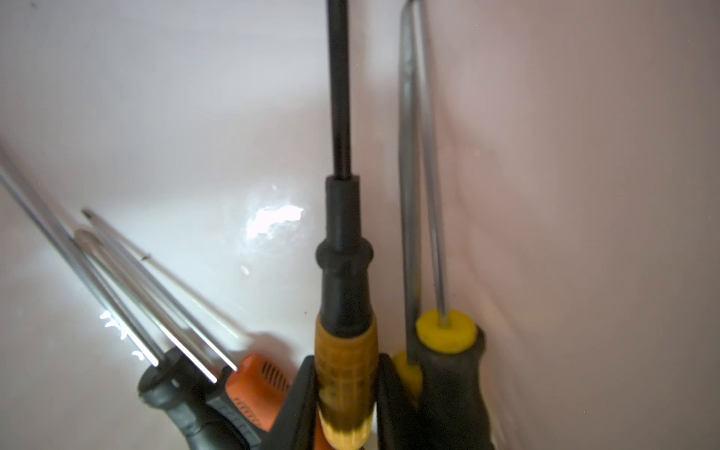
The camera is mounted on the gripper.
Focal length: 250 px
[request] Is the spot at pixel 322,128 further away from the camera than the spot at pixel 234,383?
[reply] No
[request] Tell me how far into the scene the spot at pixel 245,179 sits, measured from the camera. Give it in cm. Number only.
[reply] 8.2
[request] The spot at pixel 186,132 is how far from the spot at pixel 242,186 (cm)? Number only.
[reply] 2.2
[request] Let me know the depth of the spot at pixel 242,186. Give it in cm. Number only.
[reply] 8.3
[request] Estimate the distance between the camera and the spot at pixel 186,132. Give it in cm. Number only.
[reply] 7.9
[request] Please compute the straight-line distance between the spot at pixel 322,128 and the spot at pixel 392,75. Give it in cm. Number only.
[reply] 2.3
[request] Tell me the distance between the camera and the spot at pixel 392,75. Give it in cm. Number only.
[reply] 6.8
